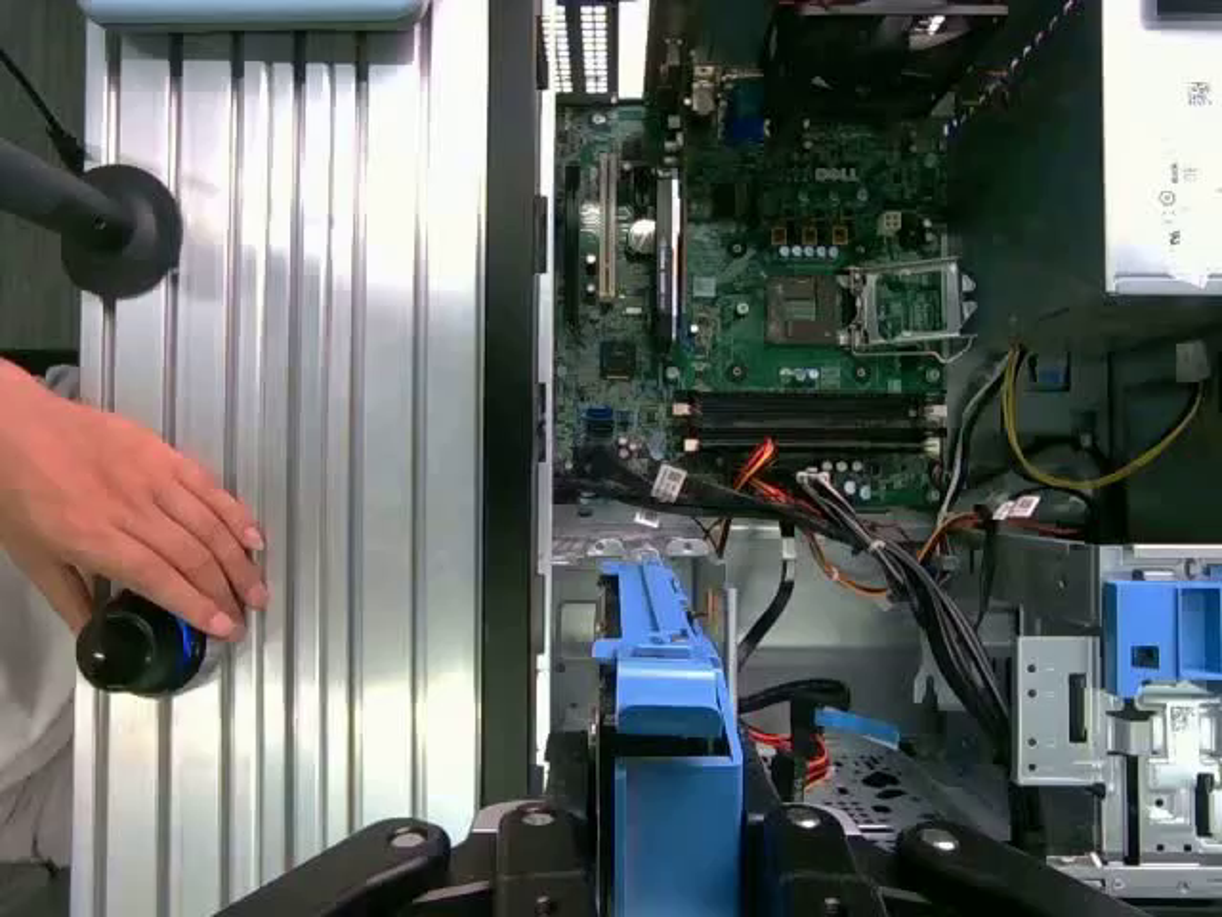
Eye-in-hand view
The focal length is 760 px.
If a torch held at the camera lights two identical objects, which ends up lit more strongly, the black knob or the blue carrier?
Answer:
The blue carrier
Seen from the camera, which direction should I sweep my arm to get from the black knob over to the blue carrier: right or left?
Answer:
Right
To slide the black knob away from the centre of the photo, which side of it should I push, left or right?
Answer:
Right
